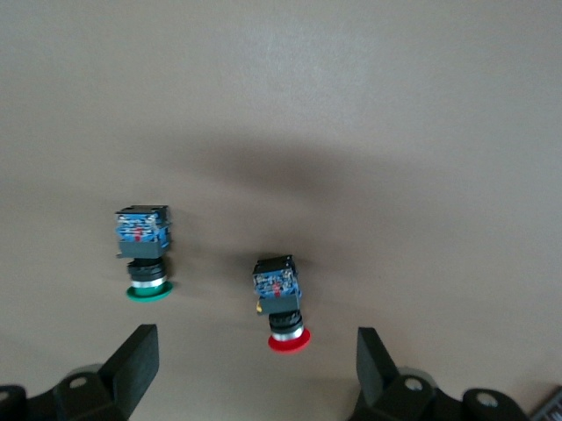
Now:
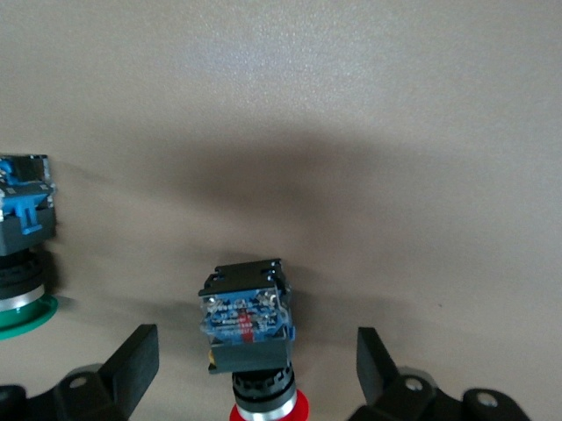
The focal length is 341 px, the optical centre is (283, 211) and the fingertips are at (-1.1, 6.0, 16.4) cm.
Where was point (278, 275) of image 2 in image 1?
[291, 263]
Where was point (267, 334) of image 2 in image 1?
[287, 292]
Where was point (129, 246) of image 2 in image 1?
[209, 251]
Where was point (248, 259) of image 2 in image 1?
[275, 255]
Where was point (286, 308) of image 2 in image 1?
[296, 279]
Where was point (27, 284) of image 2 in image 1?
[161, 273]
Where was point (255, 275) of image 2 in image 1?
[279, 264]
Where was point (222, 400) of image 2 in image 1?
[265, 330]
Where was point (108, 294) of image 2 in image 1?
[198, 278]
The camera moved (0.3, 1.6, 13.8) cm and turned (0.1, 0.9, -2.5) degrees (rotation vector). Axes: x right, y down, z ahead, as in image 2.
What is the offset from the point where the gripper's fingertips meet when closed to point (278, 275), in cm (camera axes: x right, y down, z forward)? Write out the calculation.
Same point in image 1: (291, 263)
Lens distortion: small, but the shift is too small to rely on once the turn is undone
Depth ≈ 15.0 cm
Right of the camera = (x − centre x) × depth ÷ focal length = (278 − 283) × 15.0 ÷ 341 = -0.2 cm
Down from the camera = (y − centre y) × depth ÷ focal length = (275 − 211) × 15.0 ÷ 341 = 2.8 cm
From the fingertips = (right, down, depth) − fingertips = (-0.2, 2.8, 15.0) − (-1.1, 6.0, 16.4) = (0.9, -3.2, -1.4) cm
Would closing now pinch that exact spot? no
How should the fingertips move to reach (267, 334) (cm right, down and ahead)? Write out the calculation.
Same point in image 1: (287, 292)
Lens distortion: small
Without the rotation = (287, 292) rotated by (-0.1, -0.9, 2.5) degrees = (278, 293)
Disparity in y = 293 − 334 = -41 px
Pixels from centre = 293 − 211 = 82 px
Depth = (focal length × move down − pixels from centre × move ahead) ÷ disparity = (341 × 1.6 − 82 × 13.8) ÷ (-41) = (545.6 − 1131.6) ÷ (-41) = -586 ÷ (-41) = 14.3 cm
Right of the camera = (x − centre x) × depth ÷ focal length = (267 − 283) × 14.3 ÷ 341 = -0.7 cm
Down from the camera = (y − centre y) × depth ÷ focal length = (334 − 211) × 14.3 ÷ 341 = 5.2 cm
From the fingertips = (right, down, depth) − fingertips = (-0.7, 5.2, 14.3) − (-1.1, 6.0, 16.4) = (0.4, -0.8, -2.1) cm
Would closing now pinch that exact spot? maybe
